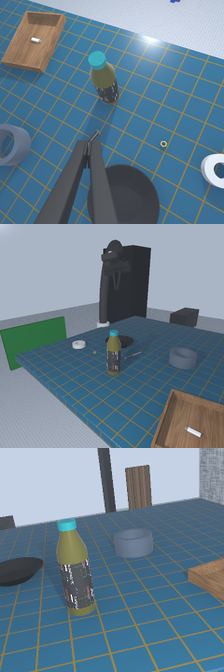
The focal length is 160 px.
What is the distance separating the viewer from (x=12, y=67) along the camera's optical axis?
51.1 centimetres

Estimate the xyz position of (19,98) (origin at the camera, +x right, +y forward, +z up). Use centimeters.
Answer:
(-28.0, 47.3, 4.2)

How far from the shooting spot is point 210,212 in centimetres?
33.6

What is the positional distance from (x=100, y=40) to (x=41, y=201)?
0.467 metres

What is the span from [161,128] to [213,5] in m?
1.620

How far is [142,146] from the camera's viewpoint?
0.389 meters

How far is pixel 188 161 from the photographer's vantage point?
1.208 feet

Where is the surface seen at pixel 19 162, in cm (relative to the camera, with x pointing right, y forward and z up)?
(-24.3, 41.1, -13.2)

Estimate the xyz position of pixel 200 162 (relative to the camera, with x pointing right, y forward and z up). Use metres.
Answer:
(0.189, 0.365, -0.109)

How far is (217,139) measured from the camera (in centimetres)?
37.5

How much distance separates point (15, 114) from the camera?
458 mm

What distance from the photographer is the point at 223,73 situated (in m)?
0.418

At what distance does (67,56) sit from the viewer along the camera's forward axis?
0.495 m

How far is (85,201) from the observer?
368 mm
